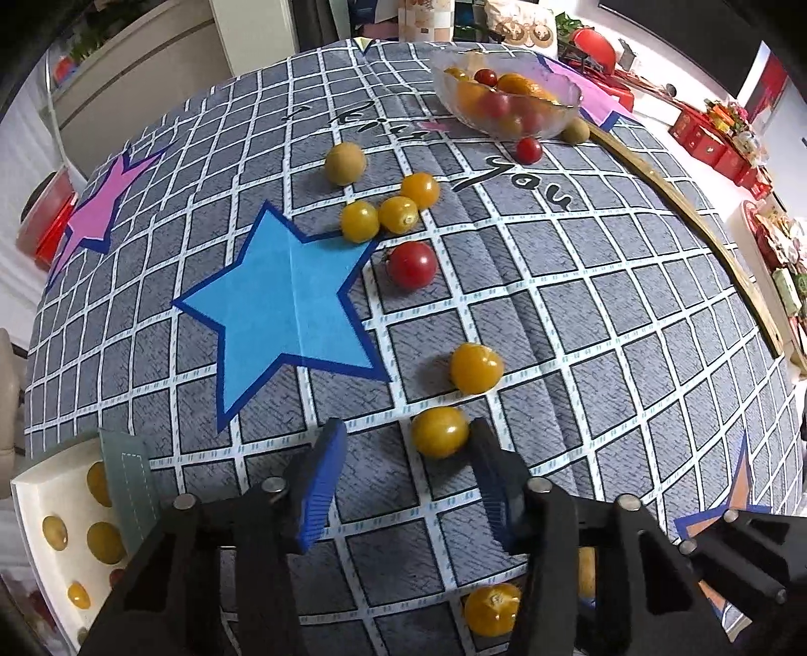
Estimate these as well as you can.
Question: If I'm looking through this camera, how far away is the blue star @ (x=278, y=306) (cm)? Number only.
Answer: 14.6

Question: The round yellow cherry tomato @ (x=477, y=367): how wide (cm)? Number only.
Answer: 2.1

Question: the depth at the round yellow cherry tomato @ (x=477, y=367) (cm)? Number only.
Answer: 11.8

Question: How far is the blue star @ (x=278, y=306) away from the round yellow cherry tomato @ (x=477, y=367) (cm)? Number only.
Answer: 10.0

